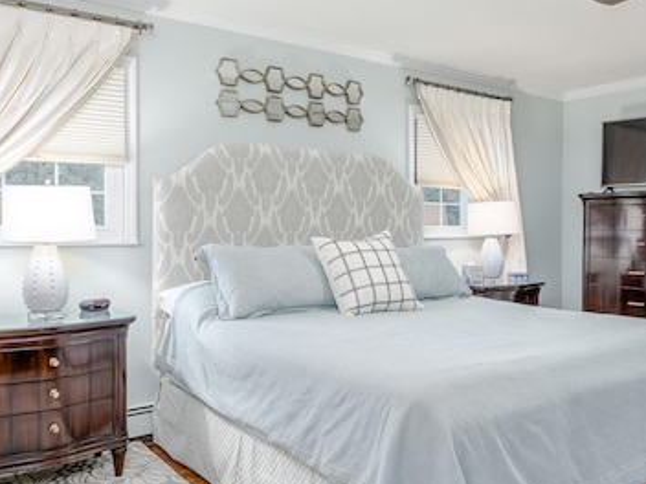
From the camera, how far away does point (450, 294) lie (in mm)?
3749

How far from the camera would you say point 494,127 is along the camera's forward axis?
522 centimetres

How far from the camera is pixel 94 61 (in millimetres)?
3320

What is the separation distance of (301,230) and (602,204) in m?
2.67

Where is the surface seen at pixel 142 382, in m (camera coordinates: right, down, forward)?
(-1.02, 0.80, 3.58)

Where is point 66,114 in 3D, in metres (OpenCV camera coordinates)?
(-1.32, -0.66, 3.26)

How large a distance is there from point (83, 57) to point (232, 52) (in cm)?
93

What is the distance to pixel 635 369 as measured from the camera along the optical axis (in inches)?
90.1

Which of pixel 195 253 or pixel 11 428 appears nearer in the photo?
pixel 11 428

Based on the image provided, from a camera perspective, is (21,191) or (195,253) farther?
(195,253)

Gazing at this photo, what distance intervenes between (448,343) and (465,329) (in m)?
0.36

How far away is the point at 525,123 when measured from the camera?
18.5ft

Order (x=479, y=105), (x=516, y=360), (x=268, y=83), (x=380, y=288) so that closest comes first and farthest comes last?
(x=516, y=360) → (x=380, y=288) → (x=268, y=83) → (x=479, y=105)

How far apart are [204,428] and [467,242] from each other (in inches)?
119

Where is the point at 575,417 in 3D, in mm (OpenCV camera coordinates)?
(819, 568, 2011)

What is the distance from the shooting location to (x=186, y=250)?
3540 mm

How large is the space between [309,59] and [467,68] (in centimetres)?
151

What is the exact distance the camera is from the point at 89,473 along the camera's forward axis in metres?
3.02

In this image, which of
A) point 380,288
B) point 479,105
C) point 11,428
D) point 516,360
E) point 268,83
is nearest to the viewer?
point 516,360

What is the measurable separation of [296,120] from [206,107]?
2.11ft

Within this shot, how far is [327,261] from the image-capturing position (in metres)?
3.31

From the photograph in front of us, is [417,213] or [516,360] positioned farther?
[417,213]

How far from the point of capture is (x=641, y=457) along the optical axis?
2237 mm
